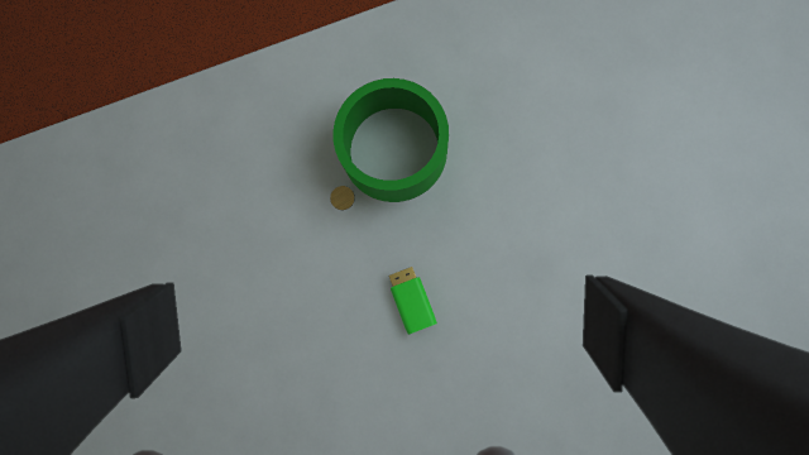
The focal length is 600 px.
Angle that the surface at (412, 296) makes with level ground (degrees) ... 0°
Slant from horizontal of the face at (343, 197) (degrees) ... 0°
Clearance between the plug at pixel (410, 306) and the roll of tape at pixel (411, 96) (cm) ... 5.7cm
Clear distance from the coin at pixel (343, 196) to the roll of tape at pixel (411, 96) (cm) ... 0.5cm
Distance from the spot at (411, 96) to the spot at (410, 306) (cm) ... 17.1cm
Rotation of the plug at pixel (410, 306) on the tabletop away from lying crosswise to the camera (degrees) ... 69°
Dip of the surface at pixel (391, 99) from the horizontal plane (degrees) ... 90°
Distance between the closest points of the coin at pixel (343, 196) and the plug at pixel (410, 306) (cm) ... 6.8cm
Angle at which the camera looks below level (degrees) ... 81°
